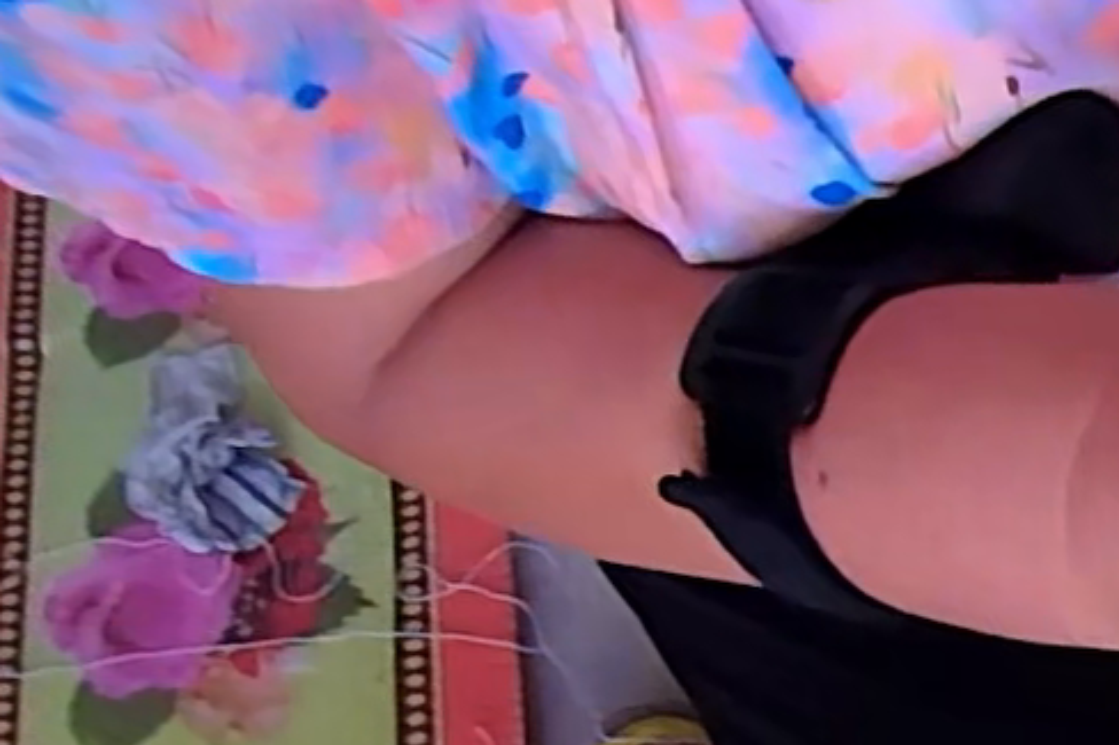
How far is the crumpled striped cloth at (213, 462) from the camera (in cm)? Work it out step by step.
Opposite edges: (213, 344), (213, 553)
True size ≈ 11.3 cm
Size in pixels = 553 − 344 = 209 px
Focal length ≈ 1430 px
Distance = focal length × true size / size in pixels = 1430 × 11.3 / 209 = 77.3 cm
